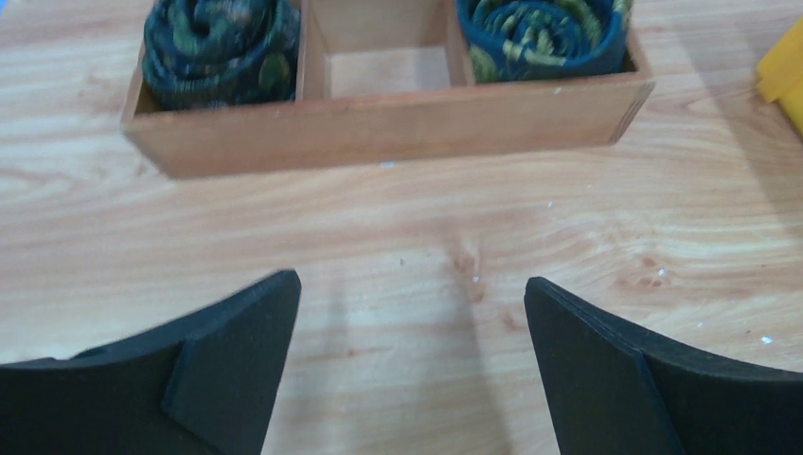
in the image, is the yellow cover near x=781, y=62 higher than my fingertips Yes.
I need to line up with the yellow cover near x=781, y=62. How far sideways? 205 millimeters right.
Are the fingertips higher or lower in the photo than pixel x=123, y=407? Higher.
